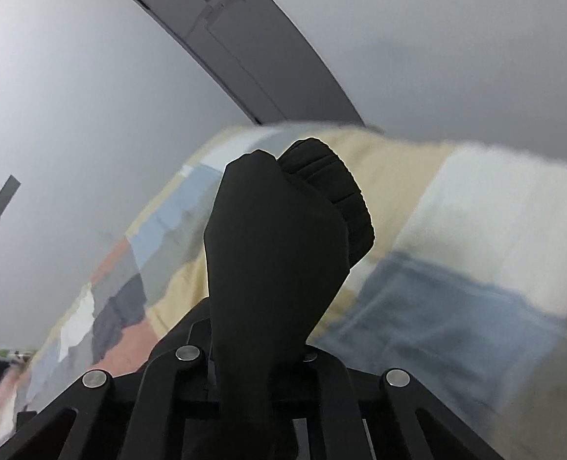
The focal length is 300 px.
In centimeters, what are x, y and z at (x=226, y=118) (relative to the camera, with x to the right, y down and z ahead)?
(-34.7, -70.6, 178.3)

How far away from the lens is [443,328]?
7.03 inches

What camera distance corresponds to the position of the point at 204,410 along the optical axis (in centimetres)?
6.7

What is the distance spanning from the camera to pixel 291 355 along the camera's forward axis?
81 mm

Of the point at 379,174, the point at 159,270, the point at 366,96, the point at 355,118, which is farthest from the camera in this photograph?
the point at 355,118

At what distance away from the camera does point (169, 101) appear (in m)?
1.577

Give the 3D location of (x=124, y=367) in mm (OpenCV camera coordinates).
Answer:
(-226, 207, 365)

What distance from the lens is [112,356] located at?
0.408 meters

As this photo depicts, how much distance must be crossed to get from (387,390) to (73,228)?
6.274 ft

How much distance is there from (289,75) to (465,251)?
1.177m

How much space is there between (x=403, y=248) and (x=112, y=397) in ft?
0.771

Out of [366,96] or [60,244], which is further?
[60,244]

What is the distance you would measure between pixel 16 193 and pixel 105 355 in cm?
154.7

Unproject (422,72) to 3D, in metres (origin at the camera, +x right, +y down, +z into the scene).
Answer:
(0.412, -0.435, 0.709)

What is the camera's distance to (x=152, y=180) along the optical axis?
65.66 inches

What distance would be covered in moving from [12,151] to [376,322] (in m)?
1.933

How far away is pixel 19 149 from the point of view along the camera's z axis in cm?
118.6

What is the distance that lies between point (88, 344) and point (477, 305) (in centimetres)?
64.6

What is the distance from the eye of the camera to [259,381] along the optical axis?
2.82 inches

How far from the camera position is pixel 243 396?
0.068 metres

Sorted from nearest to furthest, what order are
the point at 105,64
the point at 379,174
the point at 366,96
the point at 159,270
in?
the point at 379,174 → the point at 159,270 → the point at 366,96 → the point at 105,64

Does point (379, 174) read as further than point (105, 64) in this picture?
No

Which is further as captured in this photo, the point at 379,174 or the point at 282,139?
the point at 282,139
